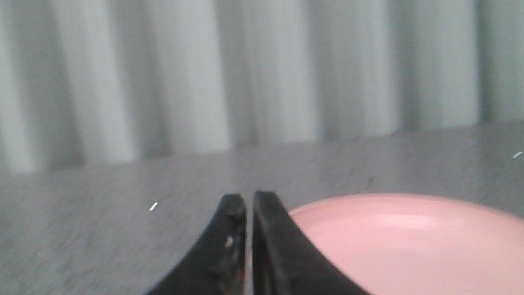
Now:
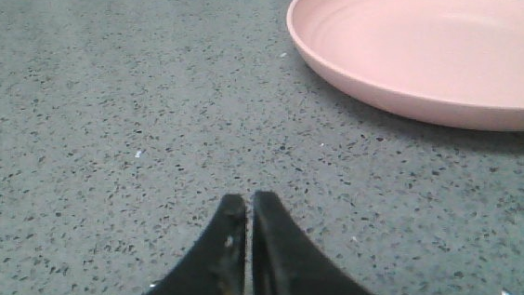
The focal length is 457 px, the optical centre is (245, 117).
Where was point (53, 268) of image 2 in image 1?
out of view
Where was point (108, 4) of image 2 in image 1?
[88, 237]
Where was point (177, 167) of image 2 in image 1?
out of view
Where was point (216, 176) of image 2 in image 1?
out of view
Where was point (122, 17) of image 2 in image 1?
[101, 250]
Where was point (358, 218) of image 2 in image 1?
out of view
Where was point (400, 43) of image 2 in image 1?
hidden
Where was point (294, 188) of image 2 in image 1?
out of view
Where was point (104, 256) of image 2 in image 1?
out of view
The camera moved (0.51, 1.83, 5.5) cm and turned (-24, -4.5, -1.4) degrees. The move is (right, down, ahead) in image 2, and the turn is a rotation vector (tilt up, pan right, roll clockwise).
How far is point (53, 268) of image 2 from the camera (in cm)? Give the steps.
Same point in image 1: out of view, so can't triangulate
Depth by eye ≈ 16.9 cm
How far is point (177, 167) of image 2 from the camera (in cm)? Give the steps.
Same point in image 1: out of view, so can't triangulate
Depth by eye ≈ 21.1 cm
